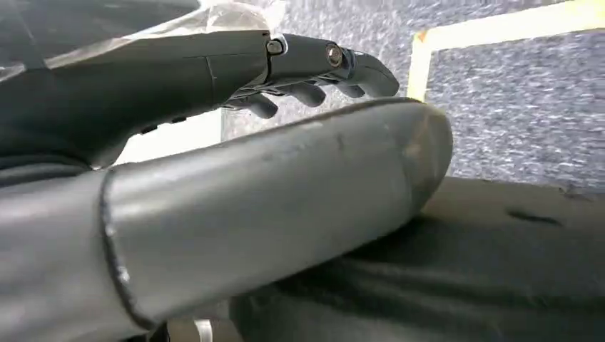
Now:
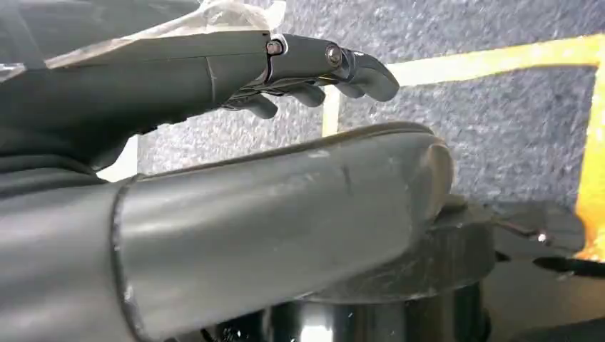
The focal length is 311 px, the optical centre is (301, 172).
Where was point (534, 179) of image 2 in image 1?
out of view
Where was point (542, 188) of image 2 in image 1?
out of view
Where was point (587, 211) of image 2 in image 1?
out of view
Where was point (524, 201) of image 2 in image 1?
out of view
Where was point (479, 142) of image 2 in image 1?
out of view
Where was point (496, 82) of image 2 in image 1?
out of view
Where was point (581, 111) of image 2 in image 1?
out of view
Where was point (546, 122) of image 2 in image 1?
out of view
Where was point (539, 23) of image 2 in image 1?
out of view
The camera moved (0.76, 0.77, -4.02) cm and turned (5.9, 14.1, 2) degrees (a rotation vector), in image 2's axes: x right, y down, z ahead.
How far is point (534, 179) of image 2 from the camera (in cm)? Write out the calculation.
In image 1: out of view, so can't triangulate
Estimated depth ≈ 39.1 cm
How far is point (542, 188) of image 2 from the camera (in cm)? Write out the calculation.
In image 1: out of view, so can't triangulate
Estimated depth ≈ 38.8 cm
